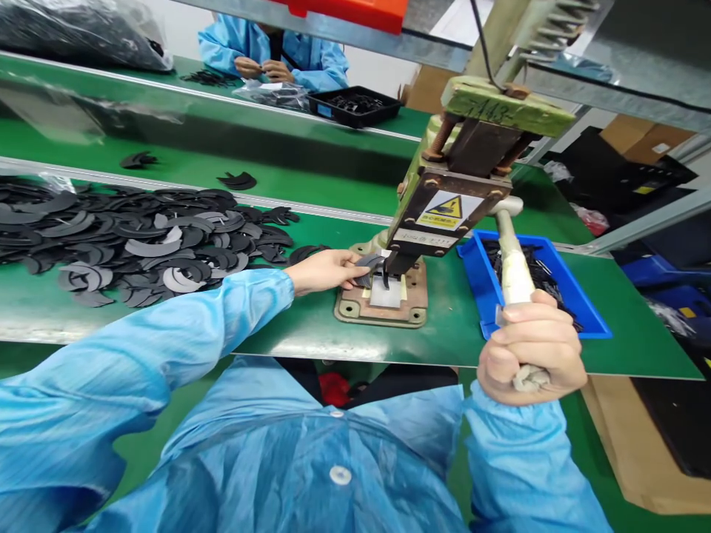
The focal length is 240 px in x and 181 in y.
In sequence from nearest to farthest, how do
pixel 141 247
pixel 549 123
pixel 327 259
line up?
pixel 549 123
pixel 327 259
pixel 141 247

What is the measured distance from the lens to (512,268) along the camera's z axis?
0.738ft

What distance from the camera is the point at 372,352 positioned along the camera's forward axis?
0.393 m

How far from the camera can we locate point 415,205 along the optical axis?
219mm

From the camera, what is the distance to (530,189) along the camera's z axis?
97.6 cm

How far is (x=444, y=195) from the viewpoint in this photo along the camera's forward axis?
0.201 metres

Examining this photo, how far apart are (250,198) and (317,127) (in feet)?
1.772

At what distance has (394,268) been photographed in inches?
14.13

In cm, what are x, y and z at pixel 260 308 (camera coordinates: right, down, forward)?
(-11.3, 6.7, 30.0)

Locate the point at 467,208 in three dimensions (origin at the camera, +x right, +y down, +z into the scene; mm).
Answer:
(106, -73, 212)

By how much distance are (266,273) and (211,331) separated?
0.327 ft

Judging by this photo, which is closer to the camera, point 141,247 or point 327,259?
point 327,259

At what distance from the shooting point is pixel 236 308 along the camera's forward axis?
28.0cm

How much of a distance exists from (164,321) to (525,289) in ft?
1.162

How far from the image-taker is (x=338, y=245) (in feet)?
1.775

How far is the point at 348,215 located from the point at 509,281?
17.51 inches

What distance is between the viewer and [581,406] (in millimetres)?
1345

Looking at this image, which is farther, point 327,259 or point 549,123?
point 327,259

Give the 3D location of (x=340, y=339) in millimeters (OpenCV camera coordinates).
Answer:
(-23, 161, 399)

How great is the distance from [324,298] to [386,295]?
122 mm

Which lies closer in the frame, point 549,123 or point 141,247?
point 549,123

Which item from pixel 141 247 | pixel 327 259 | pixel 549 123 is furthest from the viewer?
pixel 141 247

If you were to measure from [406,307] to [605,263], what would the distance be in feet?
2.705
